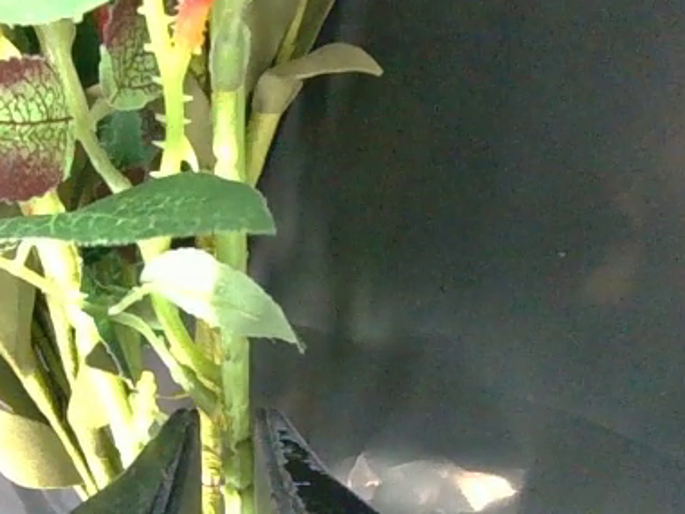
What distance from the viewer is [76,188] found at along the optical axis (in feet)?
0.376

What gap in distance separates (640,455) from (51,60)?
0.111 m

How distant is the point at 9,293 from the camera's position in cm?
13.3

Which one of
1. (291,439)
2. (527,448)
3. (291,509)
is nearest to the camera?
(291,509)

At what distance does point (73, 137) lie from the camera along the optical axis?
0.337 ft

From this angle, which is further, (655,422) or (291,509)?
(655,422)

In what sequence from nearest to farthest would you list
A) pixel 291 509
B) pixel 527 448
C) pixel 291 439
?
1. pixel 291 509
2. pixel 291 439
3. pixel 527 448

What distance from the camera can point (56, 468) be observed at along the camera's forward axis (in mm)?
149

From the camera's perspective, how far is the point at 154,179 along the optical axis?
0.348 ft

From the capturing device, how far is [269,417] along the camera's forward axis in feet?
0.437

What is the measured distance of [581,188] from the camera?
130mm

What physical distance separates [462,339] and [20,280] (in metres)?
0.080

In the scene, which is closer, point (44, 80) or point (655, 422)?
point (44, 80)

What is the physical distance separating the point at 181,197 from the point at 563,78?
63mm

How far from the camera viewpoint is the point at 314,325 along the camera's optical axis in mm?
158

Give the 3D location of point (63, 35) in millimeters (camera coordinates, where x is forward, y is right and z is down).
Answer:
(101, -37, -29)

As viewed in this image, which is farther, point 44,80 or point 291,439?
point 291,439

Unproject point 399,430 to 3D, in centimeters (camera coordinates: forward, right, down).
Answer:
(15.5, 1.1, 3.4)

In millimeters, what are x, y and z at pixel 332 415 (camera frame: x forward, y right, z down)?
(161, -2, 33)

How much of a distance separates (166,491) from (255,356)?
71 mm

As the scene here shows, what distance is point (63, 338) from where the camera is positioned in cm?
13.4

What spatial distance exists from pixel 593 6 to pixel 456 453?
8.0cm

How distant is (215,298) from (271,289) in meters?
0.050
